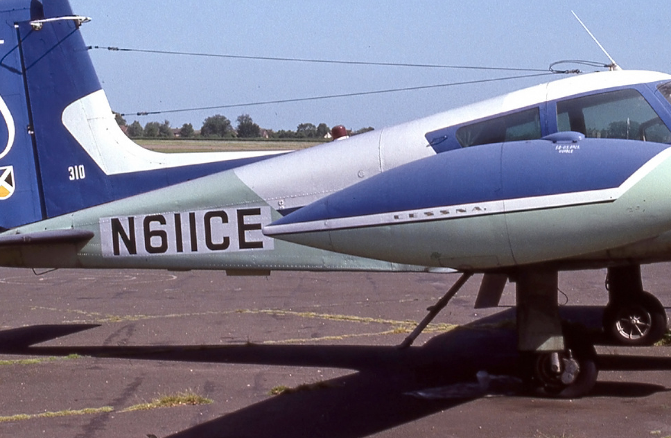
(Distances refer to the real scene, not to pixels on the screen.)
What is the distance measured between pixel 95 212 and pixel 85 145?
83 centimetres

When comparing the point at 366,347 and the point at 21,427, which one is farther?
the point at 366,347

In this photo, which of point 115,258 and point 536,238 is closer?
point 536,238

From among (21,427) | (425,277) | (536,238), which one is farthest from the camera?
(425,277)

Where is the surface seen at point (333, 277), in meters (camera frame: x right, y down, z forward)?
(-0.02, 1.08, 18.80)

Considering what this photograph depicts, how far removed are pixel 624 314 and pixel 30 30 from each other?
7.42 metres

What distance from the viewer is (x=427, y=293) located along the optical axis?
16066mm

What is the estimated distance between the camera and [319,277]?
18906mm

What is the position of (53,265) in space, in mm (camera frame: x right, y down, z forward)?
(-3078, 513, 11600)

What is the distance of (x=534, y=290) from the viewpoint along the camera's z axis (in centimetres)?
909

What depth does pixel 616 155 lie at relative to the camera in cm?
722

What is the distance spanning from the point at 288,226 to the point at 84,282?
11.2 meters

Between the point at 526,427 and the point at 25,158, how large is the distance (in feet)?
21.8

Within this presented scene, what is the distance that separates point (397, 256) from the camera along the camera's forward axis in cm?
775

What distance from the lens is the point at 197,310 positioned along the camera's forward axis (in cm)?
1485

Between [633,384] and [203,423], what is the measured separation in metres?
4.02

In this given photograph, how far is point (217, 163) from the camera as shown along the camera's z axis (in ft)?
36.6

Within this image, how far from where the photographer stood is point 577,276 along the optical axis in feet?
57.2

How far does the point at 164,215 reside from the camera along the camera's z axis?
10.8 m

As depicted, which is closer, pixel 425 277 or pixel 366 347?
pixel 366 347

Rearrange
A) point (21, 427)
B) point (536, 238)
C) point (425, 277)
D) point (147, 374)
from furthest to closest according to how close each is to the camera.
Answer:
point (425, 277), point (147, 374), point (21, 427), point (536, 238)

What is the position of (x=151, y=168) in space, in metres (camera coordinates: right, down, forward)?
(-1.99, -0.55, 11.44)

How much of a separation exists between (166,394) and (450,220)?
3617 mm
